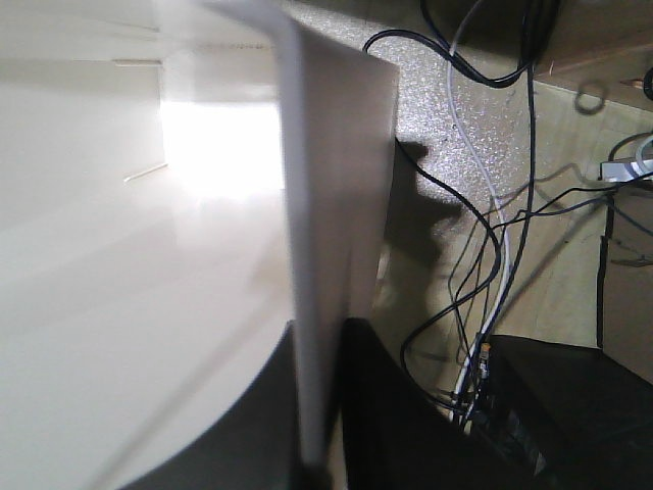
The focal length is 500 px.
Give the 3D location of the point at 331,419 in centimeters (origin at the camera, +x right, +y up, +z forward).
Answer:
(0.1, -3.8, 10.2)

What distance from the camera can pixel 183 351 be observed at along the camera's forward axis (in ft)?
0.996

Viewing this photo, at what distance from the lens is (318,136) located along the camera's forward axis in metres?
0.092

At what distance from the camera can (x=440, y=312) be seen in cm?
83.3

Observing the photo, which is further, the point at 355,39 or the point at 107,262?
the point at 355,39

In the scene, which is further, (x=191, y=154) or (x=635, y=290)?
(x=635, y=290)

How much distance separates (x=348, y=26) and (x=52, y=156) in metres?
0.498

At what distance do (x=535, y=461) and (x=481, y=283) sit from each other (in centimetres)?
28.7

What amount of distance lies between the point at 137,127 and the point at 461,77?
19.39 inches

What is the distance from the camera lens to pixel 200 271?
0.381m

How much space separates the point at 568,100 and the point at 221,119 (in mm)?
530

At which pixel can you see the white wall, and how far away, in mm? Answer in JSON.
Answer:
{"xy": [332, 185], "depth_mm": 109}

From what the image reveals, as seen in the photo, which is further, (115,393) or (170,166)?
(170,166)

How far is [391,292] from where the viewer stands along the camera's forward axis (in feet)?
2.731

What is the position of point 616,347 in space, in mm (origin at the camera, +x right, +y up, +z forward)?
(487, -201, 862)

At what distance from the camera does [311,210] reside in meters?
0.086

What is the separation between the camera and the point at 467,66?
77.0 cm

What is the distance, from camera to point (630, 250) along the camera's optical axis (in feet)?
2.586
